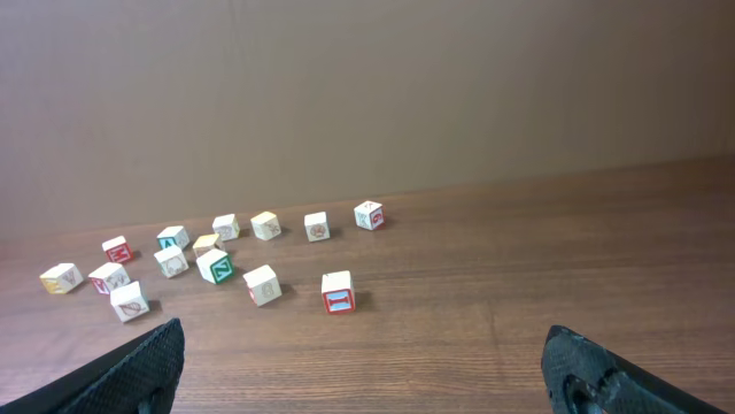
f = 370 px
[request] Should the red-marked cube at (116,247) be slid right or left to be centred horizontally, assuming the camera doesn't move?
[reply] right
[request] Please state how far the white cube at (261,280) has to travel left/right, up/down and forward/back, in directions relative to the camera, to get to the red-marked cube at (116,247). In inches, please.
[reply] left by 10.2; up by 0.7; forward by 5.7
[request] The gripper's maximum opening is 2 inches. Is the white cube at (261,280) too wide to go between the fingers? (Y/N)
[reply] N.
